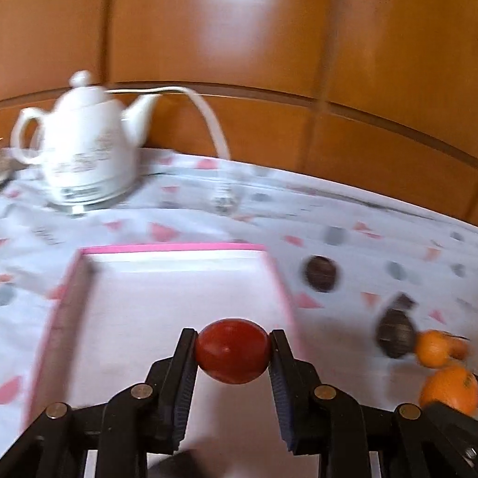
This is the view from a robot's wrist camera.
Prompt: Consider the red tomato at (232, 349). Is the white teapot to its right or its left in the image?
Response: left

Prompt: In the camera's frame, what displacement brings the shallow pink-rimmed box at (121, 314) to where the white teapot at (90, 139) is? Give left/right, up/down and forward/back. Give it in centimetres. Roughly is fine. Count right and down and forward as positive.
Response: [-9, -20, +8]

Prompt: which way does the red tomato at (232, 349) move in the image to get to the white teapot, up or down?
Response: up

